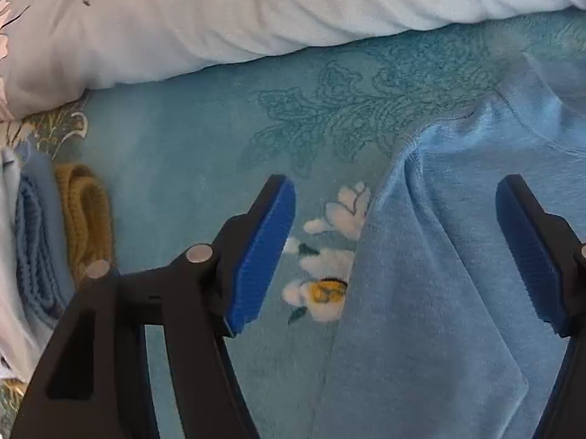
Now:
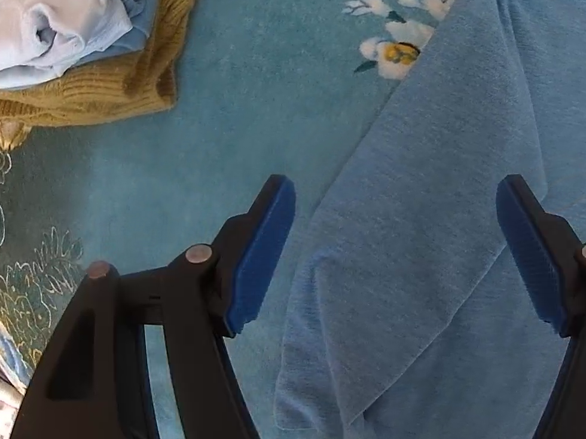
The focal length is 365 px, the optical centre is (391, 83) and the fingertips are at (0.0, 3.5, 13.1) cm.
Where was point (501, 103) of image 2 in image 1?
[448, 337]
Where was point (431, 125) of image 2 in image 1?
[384, 366]
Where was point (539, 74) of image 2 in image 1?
[489, 266]
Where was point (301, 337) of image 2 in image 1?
out of view
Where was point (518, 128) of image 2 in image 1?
[476, 352]
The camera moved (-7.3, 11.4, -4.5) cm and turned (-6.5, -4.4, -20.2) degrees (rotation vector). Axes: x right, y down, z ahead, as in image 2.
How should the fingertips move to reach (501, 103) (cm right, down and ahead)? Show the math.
In image 1: (448, 337)
Lens distortion: too large to triangulate
Depth: about 24.0 cm
Right of the camera: about 7.5 cm
Down from the camera: about 1.3 cm
Offset = (right, down, depth) - fingertips = (7.5, 1.3, 24.0) - (0.0, 3.5, 13.1) = (7.5, -2.2, 10.9) cm
Between the fingers? no
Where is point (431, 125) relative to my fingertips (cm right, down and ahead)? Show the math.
In image 1: (384, 366)
Lens distortion: too large to triangulate
Depth: about 24.1 cm
Right of the camera = (x - centre x) * depth / focal length = (431 - 391) * 24.1 / 365 = 2.6 cm
Down from the camera = (y - centre y) * depth / focal length = (125 - 83) * 24.1 / 365 = 2.8 cm
Offset = (right, down, depth) - fingertips = (2.6, 2.8, 24.1) - (0.0, 3.5, 13.1) = (2.6, -0.7, 11.0) cm
Between the fingers? no
